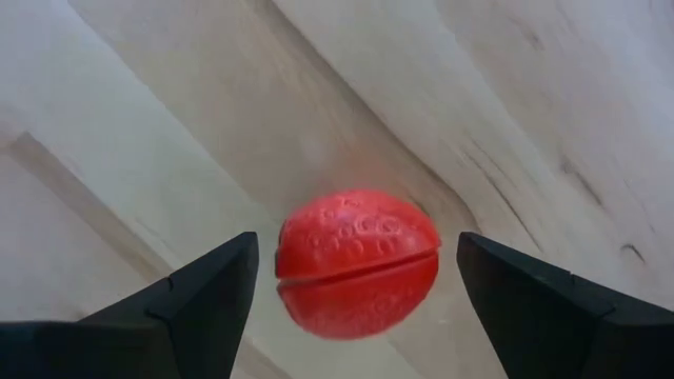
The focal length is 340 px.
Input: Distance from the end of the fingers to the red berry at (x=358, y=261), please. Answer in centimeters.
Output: 1.9 cm from the fingertips.
